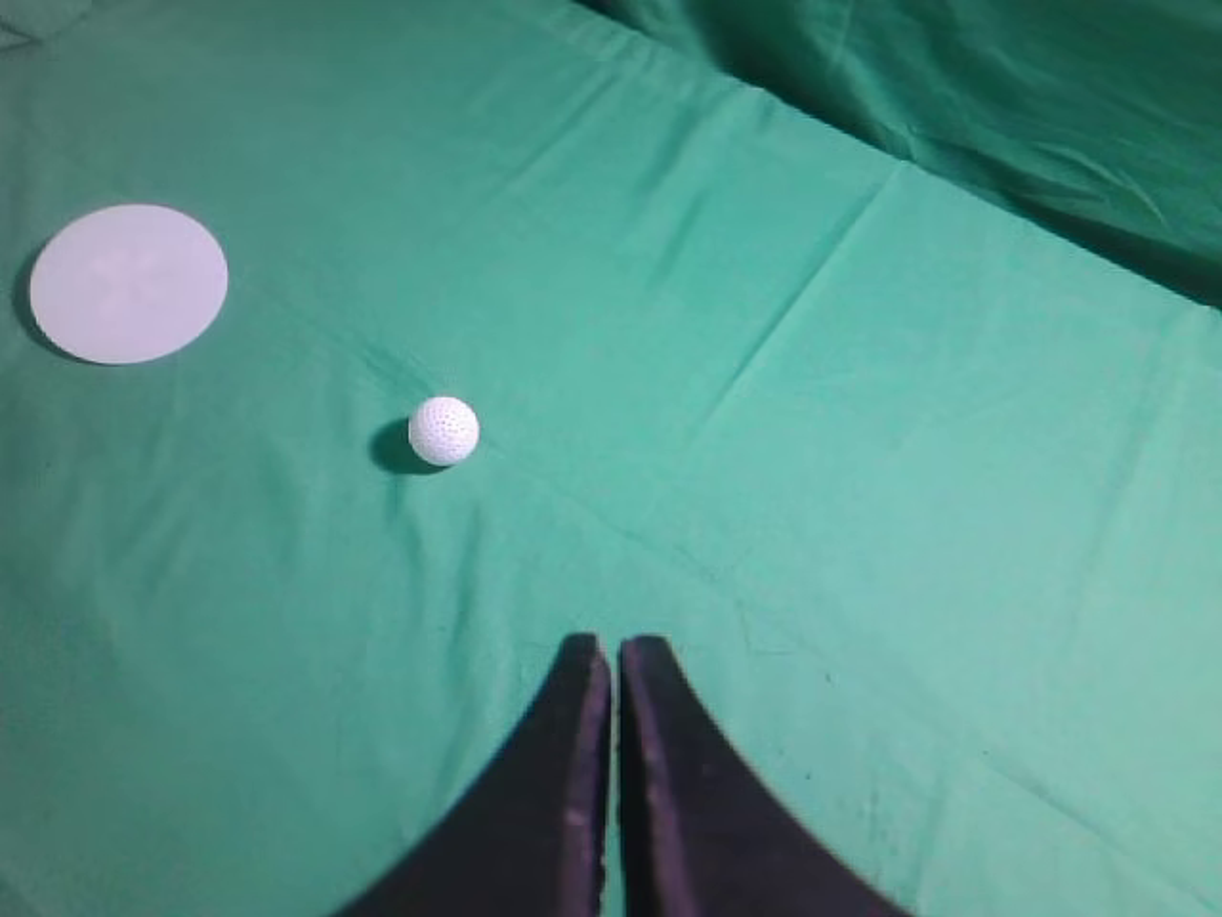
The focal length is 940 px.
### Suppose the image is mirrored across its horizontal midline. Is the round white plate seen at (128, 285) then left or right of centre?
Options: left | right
left

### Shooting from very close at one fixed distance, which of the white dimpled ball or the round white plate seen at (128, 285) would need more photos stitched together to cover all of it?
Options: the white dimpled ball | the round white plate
the round white plate

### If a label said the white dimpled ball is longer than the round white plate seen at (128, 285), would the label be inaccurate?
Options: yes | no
yes

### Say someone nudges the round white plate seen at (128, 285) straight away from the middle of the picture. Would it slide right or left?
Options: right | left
left

